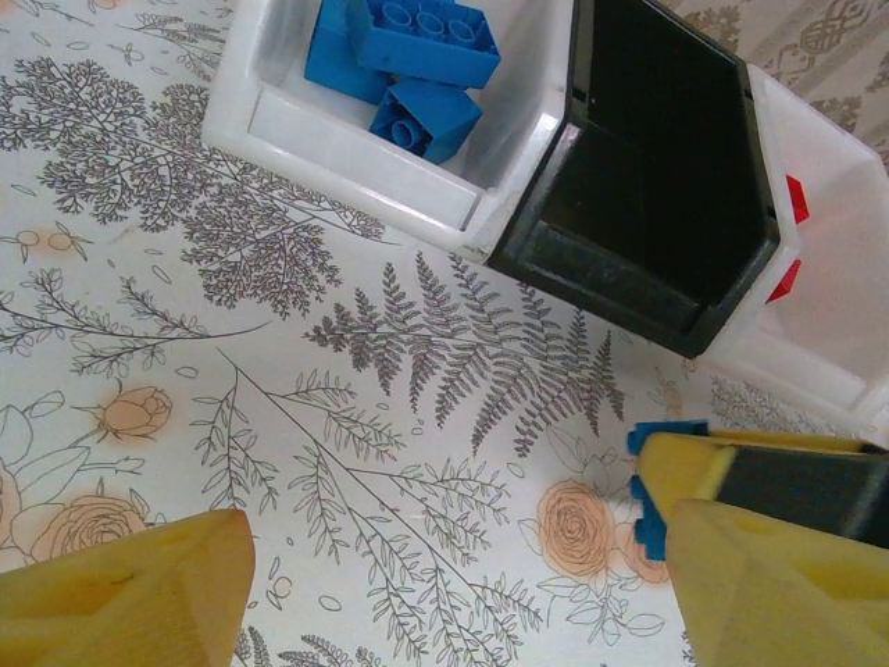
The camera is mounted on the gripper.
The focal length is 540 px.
Operator: If the black bin @ (643, 223) is moved to line up with the still gripper, must that move be to the right? True or false?
Robot: false
Operator: In the photo, does the blue brick @ (434, 40) lie right or left of the black bin @ (643, 223)?
Robot: left
Operator: Looking at the photo, should the gripper move up or down to increase its distance from the blue brick @ (434, 40)?
Robot: down
